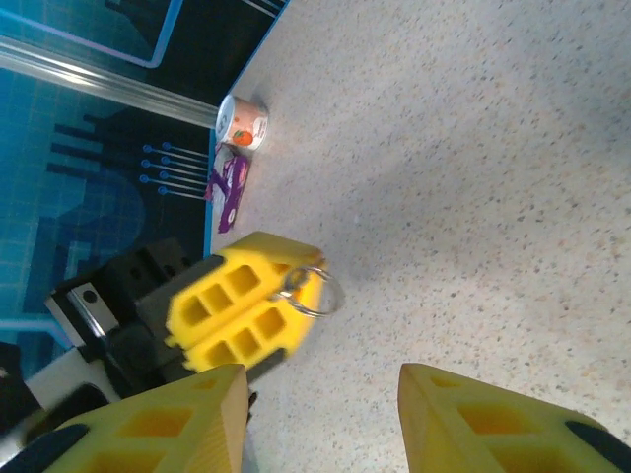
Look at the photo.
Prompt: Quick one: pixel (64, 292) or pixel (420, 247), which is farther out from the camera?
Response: pixel (420, 247)

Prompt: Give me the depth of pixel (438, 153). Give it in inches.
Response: 12.2 inches

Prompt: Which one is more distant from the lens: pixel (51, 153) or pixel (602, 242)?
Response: pixel (51, 153)

